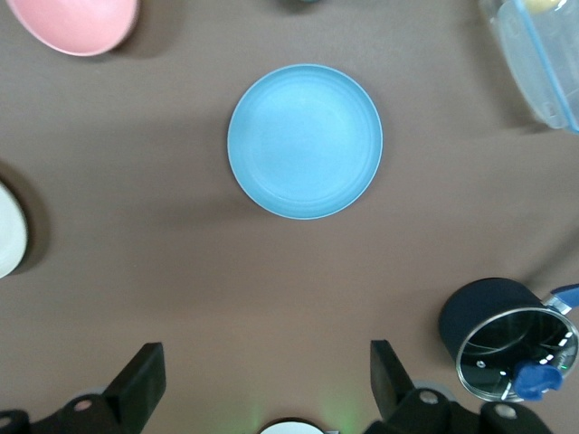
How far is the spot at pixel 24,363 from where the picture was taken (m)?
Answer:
The spot at pixel 24,363 sits about 0.612m away.
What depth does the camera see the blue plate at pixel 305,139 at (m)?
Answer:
The blue plate at pixel 305,139 sits about 0.472m away.
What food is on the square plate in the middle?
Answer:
The plate in the middle is round, not square, and it is empty.
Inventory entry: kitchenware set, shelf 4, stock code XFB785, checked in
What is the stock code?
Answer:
The stock code is XFB785.
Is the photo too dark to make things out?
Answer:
No, the lighting is bright enough to see the objects clearly, with some soft shadows.
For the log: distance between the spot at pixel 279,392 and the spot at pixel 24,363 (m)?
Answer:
Best guess: 0.453m.
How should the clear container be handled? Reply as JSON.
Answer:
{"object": "clear container", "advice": "Grip it gently by the side and keep it level, since something may be inside."}
